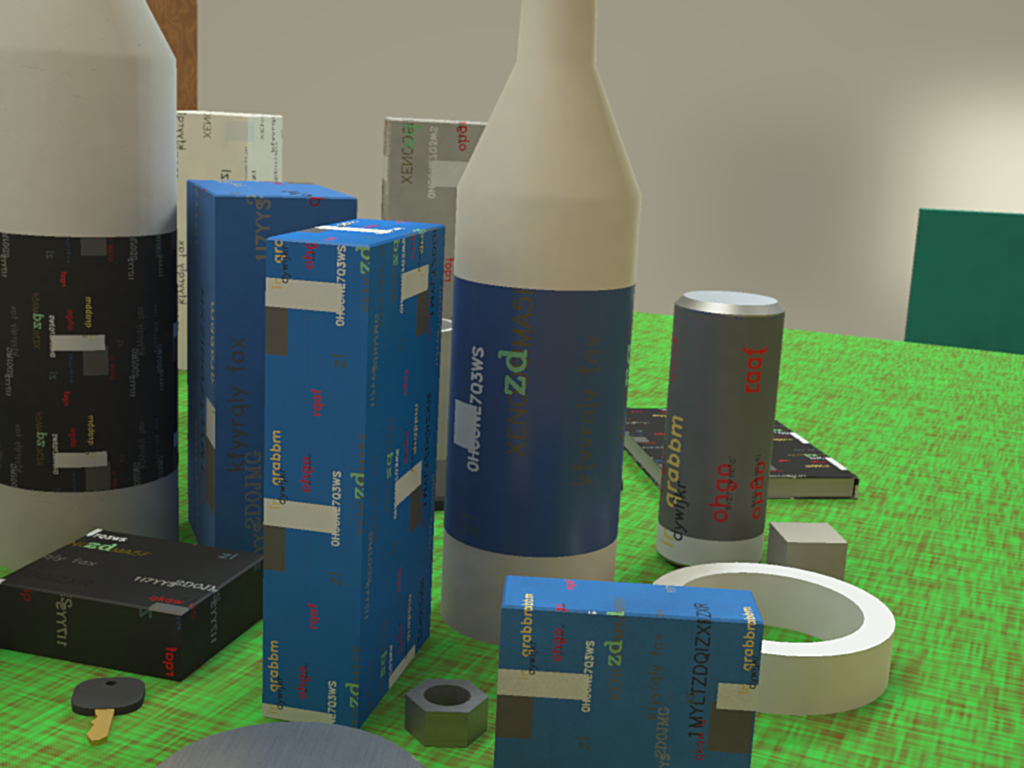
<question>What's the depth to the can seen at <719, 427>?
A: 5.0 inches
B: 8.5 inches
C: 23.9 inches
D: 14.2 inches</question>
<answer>C</answer>
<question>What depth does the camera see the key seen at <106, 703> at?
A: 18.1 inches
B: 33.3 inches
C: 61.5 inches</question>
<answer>A</answer>
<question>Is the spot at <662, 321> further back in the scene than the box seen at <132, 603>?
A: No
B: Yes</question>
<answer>B</answer>
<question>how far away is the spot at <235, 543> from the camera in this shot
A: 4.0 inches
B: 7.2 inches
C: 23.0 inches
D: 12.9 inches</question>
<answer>C</answer>
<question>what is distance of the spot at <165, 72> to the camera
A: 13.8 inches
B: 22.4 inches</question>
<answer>B</answer>
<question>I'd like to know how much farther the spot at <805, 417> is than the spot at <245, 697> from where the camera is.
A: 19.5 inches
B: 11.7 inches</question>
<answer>A</answer>
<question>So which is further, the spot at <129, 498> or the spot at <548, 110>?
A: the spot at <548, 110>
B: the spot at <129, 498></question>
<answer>B</answer>
